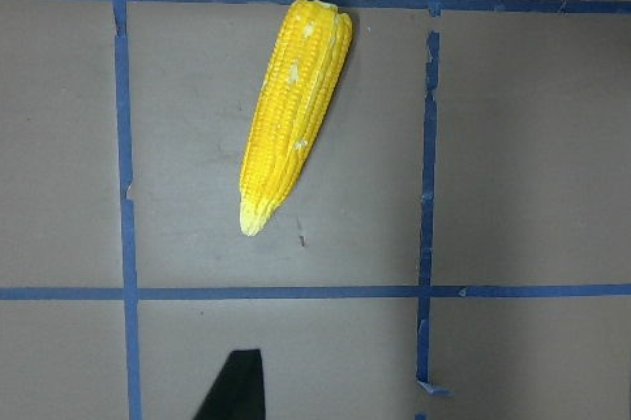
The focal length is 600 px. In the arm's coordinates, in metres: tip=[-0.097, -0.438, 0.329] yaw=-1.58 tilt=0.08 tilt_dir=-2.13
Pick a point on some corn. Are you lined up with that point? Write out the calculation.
Corn: at (316, 34)
Spot straight below the gripper: (381, 153)
Error right in the picture ≈ -0.048 m
Error up in the picture ≈ 0.095 m
Picture right, in the arm's axes = (cos(yaw), sin(yaw)) = (cos(-1.58), sin(-1.58)) = (-0.009, -1.000)
Picture up, in the arm's axes = (-sin(yaw), cos(yaw)) = (1.000, -0.009)
Move = error right × picture right + error up × picture up = -0.048 × (-0.009, -1.000) + 0.095 × (1.000, -0.009) = (0.095, 0.047) m
Target = tip + move = (-0.097, -0.438) + (0.095, 0.047) = (-0.002, -0.391) m
Length of the move = √(0.095² + 0.047²) = 0.106 m
Lined up (within 0.02 m)? 0.106 ≥ 0.02, so no
